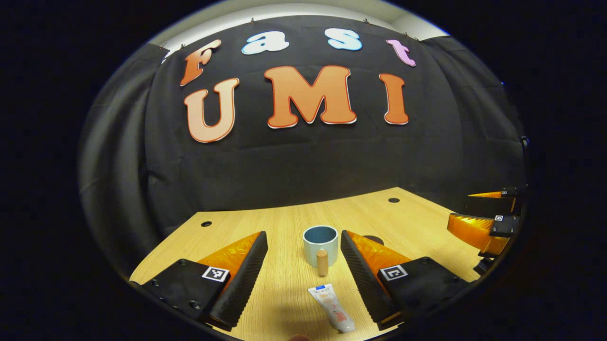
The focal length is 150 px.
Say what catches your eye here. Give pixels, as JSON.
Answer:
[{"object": "pale blue cup", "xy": [320, 244]}, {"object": "toothpaste", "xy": [332, 308]}, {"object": "wooden desktop", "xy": [284, 222]}]

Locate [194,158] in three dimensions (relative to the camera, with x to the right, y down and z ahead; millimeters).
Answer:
(-572, -91, 649)

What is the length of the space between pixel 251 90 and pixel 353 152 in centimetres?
62.7

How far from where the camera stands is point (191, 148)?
635 millimetres

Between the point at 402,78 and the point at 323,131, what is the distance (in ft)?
2.318

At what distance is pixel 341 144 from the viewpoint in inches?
28.09

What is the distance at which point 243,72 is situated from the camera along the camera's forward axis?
0.574 m

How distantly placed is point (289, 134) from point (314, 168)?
0.222 metres

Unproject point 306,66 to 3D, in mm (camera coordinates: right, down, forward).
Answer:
(20, -635, 600)

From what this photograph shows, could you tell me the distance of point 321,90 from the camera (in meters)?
0.632

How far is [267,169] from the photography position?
711 mm

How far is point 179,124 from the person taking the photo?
58.9cm

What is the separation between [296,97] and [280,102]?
76mm

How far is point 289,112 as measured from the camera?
0.646 meters

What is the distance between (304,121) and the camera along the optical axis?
0.673 metres
